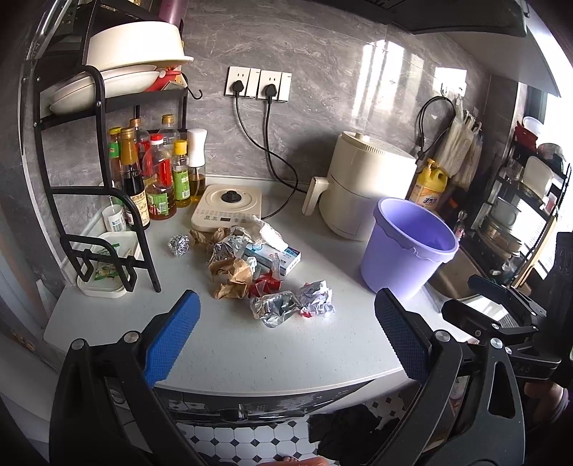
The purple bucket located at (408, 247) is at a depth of 32.6 cm.
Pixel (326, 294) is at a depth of 35.7 cm.
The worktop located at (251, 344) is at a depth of 31.0 cm.
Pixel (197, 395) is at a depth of 23.9 cm.
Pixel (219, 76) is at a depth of 48.2 cm.
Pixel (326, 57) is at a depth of 48.0 cm.
